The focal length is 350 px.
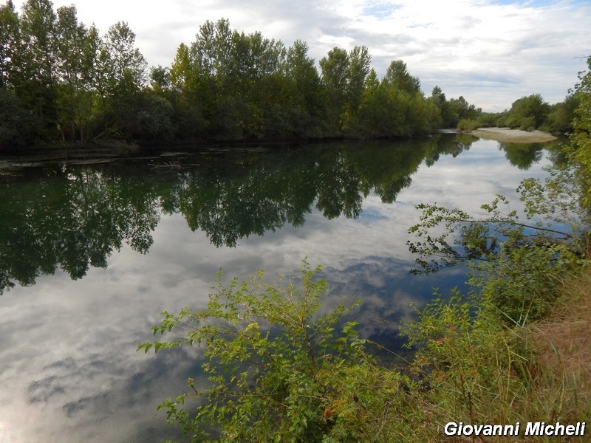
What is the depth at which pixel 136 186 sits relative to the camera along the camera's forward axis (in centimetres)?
2334

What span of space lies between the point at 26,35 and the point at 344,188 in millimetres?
34858

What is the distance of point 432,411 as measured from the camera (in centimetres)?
307

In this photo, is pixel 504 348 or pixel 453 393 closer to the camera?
pixel 453 393

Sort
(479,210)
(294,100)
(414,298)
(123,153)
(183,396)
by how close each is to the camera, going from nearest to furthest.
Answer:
(183,396)
(414,298)
(479,210)
(123,153)
(294,100)

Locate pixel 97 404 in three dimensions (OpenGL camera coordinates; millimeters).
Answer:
(-3377, -3126, -5902)

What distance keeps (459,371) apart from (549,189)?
10.6 m

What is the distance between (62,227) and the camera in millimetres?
15047

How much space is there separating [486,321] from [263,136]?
53.7m

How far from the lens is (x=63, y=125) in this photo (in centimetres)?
3769

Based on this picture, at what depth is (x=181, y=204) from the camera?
19891mm

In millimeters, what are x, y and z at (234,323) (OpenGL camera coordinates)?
(-825, -1385, -4691)

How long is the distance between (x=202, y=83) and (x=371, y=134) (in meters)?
37.4

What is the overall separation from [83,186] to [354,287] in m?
20.3

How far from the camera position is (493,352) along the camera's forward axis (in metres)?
4.24

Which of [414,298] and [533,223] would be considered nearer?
[414,298]

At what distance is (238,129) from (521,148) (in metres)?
46.5

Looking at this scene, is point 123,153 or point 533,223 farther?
point 123,153

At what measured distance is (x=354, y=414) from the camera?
352 centimetres

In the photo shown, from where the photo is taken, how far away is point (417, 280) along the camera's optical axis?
10500 millimetres

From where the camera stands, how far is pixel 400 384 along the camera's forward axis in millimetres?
4113

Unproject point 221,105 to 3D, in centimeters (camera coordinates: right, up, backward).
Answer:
(-1007, 1594, -4750)

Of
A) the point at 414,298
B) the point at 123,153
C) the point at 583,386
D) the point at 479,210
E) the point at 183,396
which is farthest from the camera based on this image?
the point at 123,153
